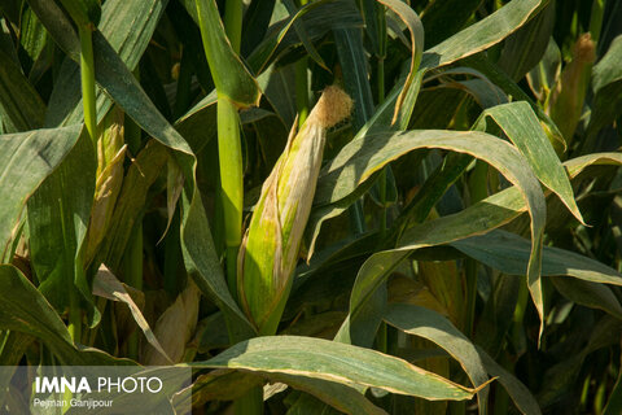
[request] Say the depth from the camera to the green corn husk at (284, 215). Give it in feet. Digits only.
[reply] 4.2
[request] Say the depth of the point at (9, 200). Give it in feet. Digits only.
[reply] 3.7
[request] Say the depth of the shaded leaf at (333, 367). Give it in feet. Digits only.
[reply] 3.8
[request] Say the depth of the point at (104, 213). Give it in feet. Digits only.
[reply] 4.4
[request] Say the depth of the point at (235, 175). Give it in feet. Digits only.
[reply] 4.3
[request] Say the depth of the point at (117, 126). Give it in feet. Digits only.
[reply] 4.5
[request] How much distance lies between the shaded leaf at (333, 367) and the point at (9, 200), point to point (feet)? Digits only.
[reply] 1.1
